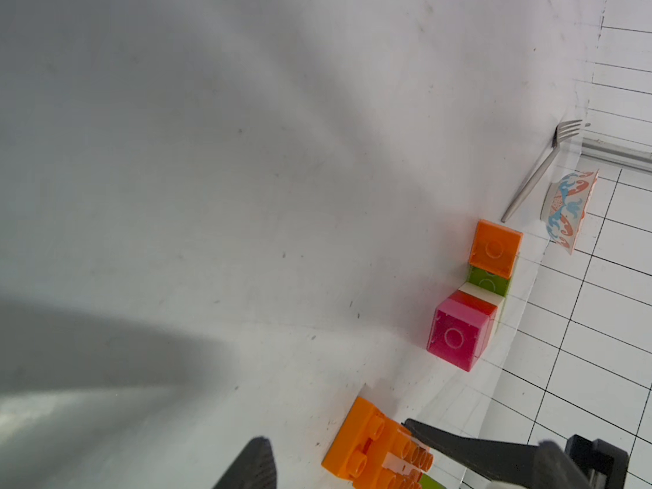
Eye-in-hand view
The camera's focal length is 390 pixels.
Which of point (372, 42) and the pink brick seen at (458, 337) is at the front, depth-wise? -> point (372, 42)
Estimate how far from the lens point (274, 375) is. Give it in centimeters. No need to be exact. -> ~13cm
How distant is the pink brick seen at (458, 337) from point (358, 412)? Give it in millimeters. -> ~93mm
